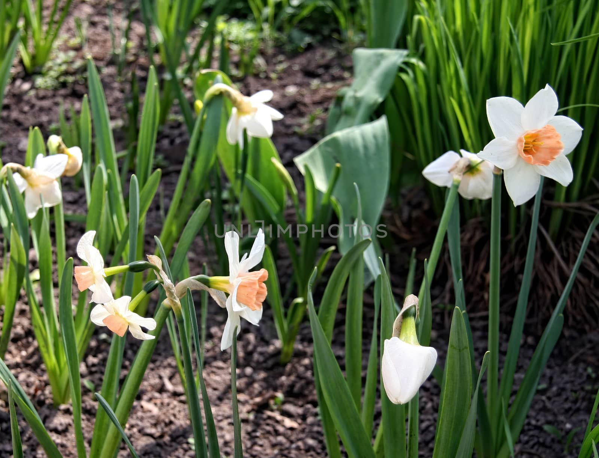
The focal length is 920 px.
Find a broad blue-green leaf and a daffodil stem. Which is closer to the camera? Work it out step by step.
Broad blue-green leaf: pixel (355, 169), depth: about 99.8 cm
Daffodil stem: pixel (494, 301), depth: about 73.2 cm
Compare the depths: 73.2 < 99.8
Closer to the camera: daffodil stem
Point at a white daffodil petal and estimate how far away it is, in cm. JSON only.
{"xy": [405, 369], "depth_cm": 58.7}
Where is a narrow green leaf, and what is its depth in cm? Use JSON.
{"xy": [338, 287], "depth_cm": 79.2}
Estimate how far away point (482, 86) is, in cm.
96.1
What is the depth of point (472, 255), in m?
1.034
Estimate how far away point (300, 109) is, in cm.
136.8
